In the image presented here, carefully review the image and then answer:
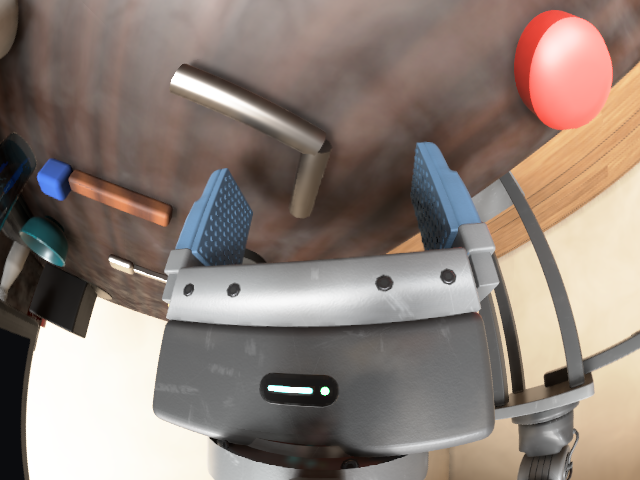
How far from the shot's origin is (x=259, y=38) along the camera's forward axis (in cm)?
8.1

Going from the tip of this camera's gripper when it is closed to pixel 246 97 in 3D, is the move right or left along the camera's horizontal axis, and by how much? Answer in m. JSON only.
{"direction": "left", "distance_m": 0.035}

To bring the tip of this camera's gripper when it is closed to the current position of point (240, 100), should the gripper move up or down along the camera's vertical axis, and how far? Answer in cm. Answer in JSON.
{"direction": "up", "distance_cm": 3.1}

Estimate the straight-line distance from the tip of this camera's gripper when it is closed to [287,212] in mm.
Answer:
62

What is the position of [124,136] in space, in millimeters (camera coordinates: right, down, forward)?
(-127, -67, 116)

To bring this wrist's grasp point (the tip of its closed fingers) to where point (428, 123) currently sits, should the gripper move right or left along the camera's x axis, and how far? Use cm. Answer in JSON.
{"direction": "right", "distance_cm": 5.7}

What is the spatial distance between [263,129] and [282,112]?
12 mm

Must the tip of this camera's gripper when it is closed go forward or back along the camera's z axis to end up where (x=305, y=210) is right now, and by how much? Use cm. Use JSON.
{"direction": "forward", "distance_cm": 2.9}

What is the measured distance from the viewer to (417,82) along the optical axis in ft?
0.32

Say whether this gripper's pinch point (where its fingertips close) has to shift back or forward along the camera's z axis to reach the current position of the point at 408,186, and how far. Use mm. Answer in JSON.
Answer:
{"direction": "forward", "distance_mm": 29}

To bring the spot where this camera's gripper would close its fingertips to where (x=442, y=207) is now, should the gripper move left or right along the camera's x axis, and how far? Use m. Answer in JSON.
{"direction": "right", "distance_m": 0.042}

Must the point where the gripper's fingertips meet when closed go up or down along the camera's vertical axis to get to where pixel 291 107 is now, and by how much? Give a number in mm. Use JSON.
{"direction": "up", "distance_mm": 35}

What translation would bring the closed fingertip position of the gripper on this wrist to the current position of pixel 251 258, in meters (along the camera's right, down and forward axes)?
(-0.066, 0.049, 0.098)

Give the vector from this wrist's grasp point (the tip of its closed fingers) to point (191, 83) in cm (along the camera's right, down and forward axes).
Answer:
(-5.9, -3.8, -4.3)

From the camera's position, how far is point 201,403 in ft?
0.17

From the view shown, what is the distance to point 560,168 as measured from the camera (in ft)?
2.78

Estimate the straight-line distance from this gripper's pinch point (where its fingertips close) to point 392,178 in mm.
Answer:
51

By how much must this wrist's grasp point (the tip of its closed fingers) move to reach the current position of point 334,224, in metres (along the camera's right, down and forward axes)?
(0.009, 0.020, 0.066)

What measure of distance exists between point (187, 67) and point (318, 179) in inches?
3.61

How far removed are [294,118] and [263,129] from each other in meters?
0.02
